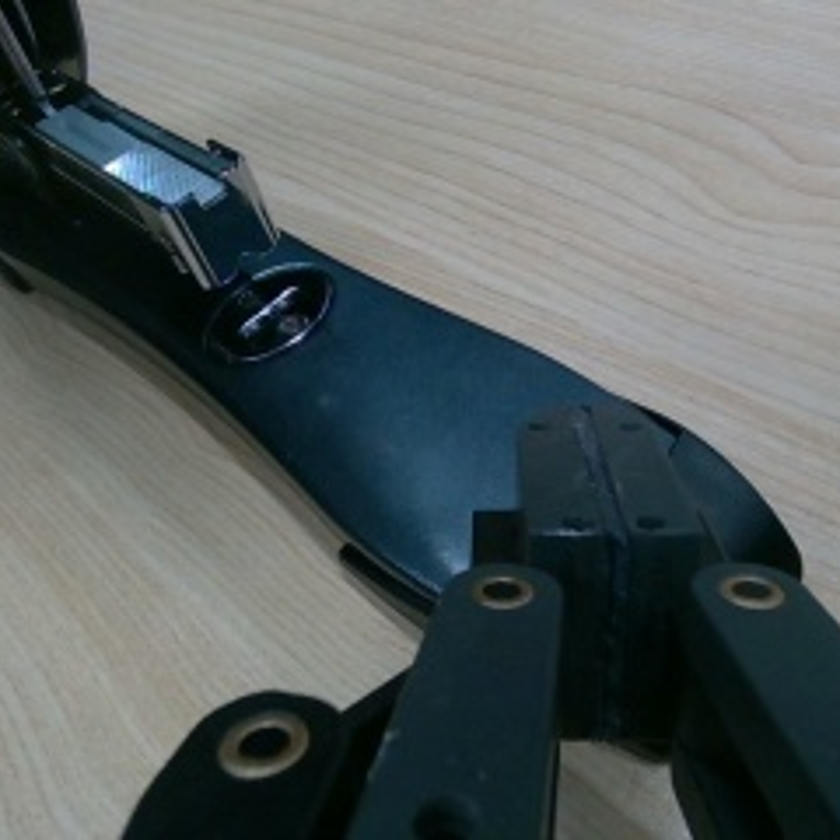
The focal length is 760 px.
camera-to-shiny staple magazine distance: 13.6 cm
the round metal anvil depth estimate: 14.9 cm
the round metal anvil actual length: 2.7 cm
